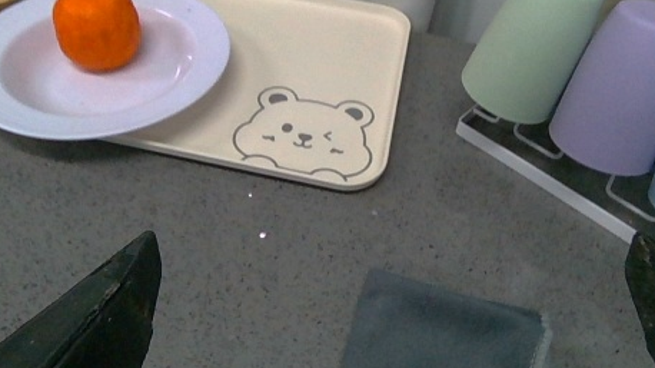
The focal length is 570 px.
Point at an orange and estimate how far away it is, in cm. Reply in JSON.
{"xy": [97, 25], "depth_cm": 47.9}
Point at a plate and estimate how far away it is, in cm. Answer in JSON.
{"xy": [20, 90], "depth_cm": 47.5}
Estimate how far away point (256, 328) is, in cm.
35.2
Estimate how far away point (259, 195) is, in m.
0.43
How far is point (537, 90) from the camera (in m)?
0.42
